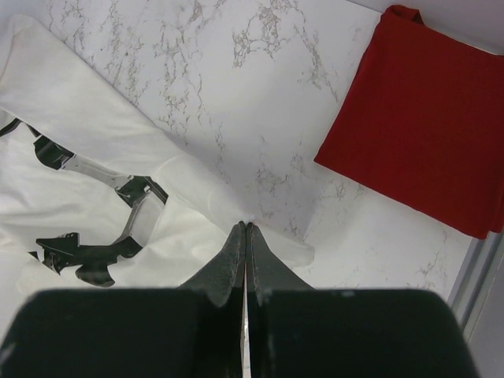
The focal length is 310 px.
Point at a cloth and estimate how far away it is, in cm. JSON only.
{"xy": [417, 131], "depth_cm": 36.7}
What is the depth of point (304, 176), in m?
0.401
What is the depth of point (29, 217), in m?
0.422
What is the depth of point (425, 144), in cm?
36.6
